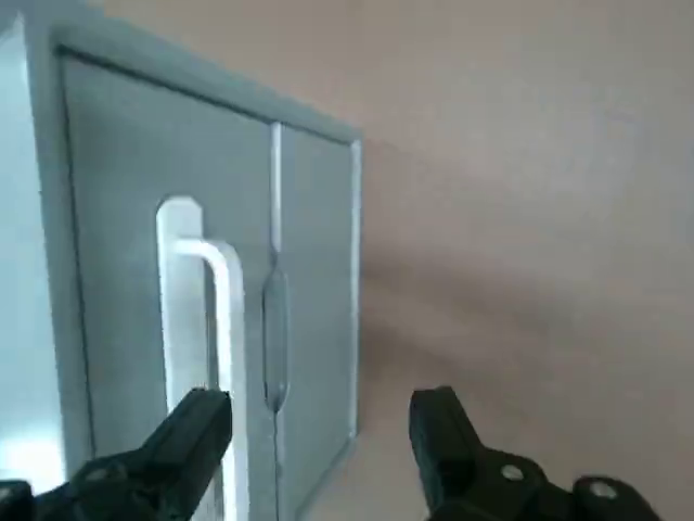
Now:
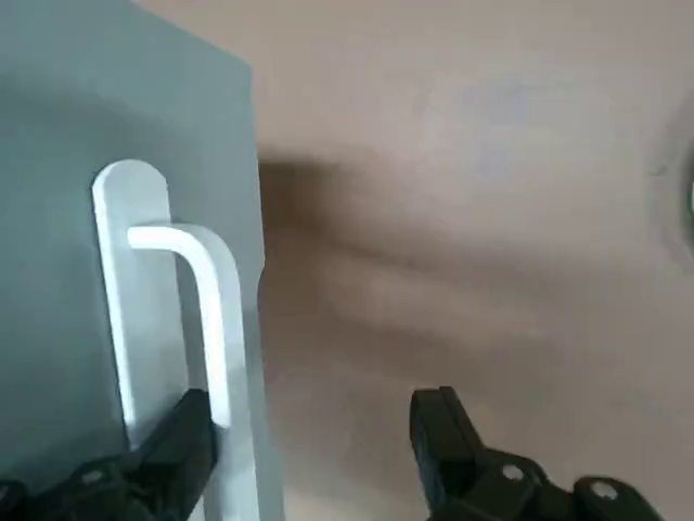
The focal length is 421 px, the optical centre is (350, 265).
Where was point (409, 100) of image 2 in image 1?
[632, 141]
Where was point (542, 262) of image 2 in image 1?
out of view
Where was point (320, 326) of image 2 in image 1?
[504, 352]
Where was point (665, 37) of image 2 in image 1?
out of view
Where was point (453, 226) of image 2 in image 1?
[667, 265]
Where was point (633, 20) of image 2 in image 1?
out of view
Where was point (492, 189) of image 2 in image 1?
out of view
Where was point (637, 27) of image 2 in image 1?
out of view
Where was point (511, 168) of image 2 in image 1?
out of view
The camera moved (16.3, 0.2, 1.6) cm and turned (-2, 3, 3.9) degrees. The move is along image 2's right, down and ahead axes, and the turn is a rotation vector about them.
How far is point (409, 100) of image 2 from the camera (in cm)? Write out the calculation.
Match in image 1: (632, 141)
Lens distortion: small
With the camera's turn undone = (632, 141) rotated by (2, -3, -3.9) degrees = (595, 111)
Parallax in x = 595 - 409 = 186 px
Pixels from centre = 595 - 350 = 245 px
Depth = (focal length * move right - pixels from centre * move ahead) / parallax = (421 * 16.3 - 245 * 1.6) / 186 = (6862.3 - 392) / 186 = 6470.3 / 186 = 34.8 cm
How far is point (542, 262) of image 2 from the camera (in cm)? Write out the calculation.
Match in image 1: out of view, so can't triangulate
Depth by eye ~ 33.6 cm
